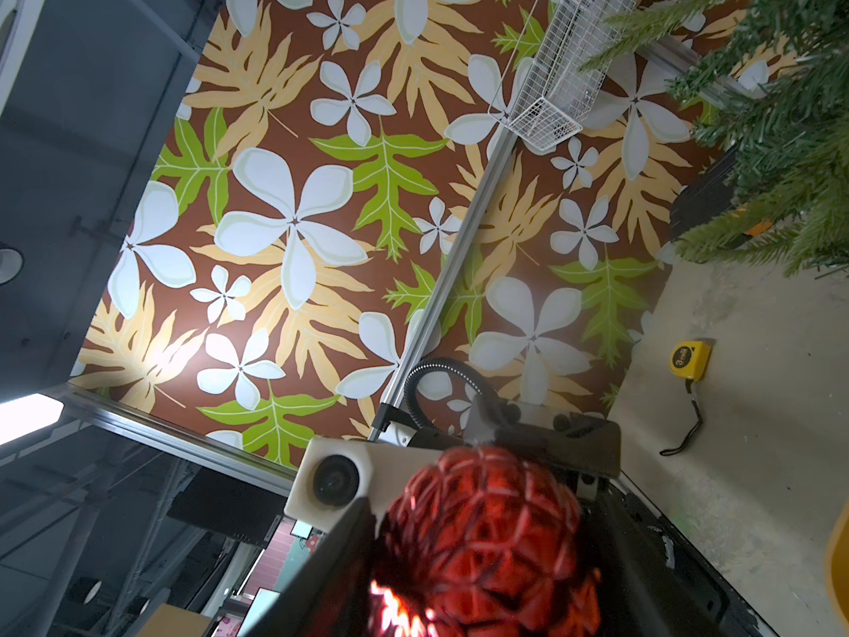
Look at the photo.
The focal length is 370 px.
<question>how far is the hand from the faceted red ornament located at 475,564 at the finger tips
(in centimeters) Answer in JSON.</question>
<answer>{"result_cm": 1.5}</answer>
